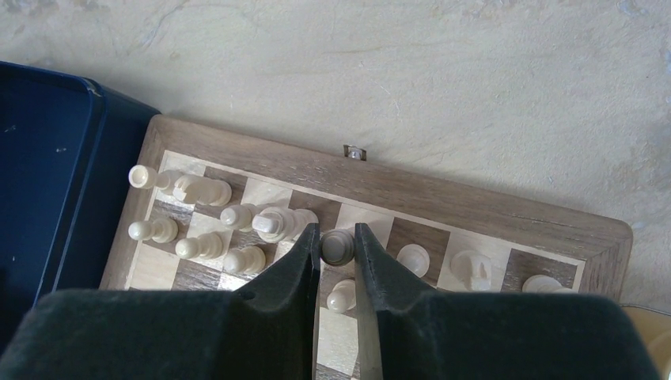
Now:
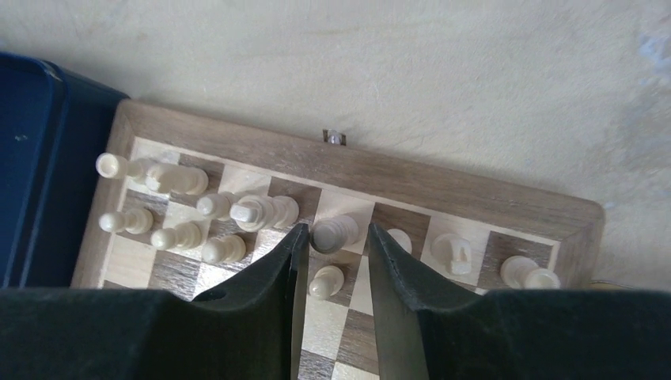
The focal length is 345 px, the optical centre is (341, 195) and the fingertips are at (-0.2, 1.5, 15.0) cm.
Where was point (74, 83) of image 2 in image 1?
[113, 100]
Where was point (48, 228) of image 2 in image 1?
[80, 235]
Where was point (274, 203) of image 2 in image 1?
[294, 215]
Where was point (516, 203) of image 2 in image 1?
[538, 220]
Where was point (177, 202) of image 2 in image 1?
[201, 213]
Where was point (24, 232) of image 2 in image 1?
[59, 238]
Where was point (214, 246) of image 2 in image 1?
[234, 256]
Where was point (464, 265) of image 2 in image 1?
[483, 282]
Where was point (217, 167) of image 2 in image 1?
[241, 180]
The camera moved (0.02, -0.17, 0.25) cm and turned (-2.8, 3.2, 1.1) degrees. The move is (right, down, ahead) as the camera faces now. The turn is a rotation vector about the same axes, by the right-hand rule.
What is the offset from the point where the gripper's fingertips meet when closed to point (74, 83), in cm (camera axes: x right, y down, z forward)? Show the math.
Match in image 1: (113, 100)
Lens distortion: small
Without the rotation = (113, 100) rotated by (2.8, -3.2, -1.1) degrees = (78, 82)
Disparity in x = 78 - 74 = 4 px, too small to triangulate
Depth ≈ 19.7 cm
Right of the camera ≈ -15.5 cm
Down from the camera ≈ -6.5 cm
From the fingertips = (right, down, depth) - fingertips = (-15.5, -6.5, 19.7) - (-0.2, 1.5, 15.0) = (-15.3, -8.0, 4.7) cm
Between the fingers? no
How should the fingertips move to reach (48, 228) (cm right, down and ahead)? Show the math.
Match in image 1: (80, 235)
Lens distortion: small
Without the rotation = (80, 235) rotated by (2.8, -3.2, -1.1) degrees = (50, 225)
Disparity in y = 225 - 228 = -3 px, too small to triangulate
Depth ≈ 19.9 cm
Right of the camera ≈ -17.2 cm
Down from the camera ≈ 1.9 cm
From the fingertips = (right, down, depth) - fingertips = (-17.2, 1.9, 19.9) - (-0.2, 1.5, 15.0) = (-17.0, 0.4, 4.9) cm
Between the fingers? no
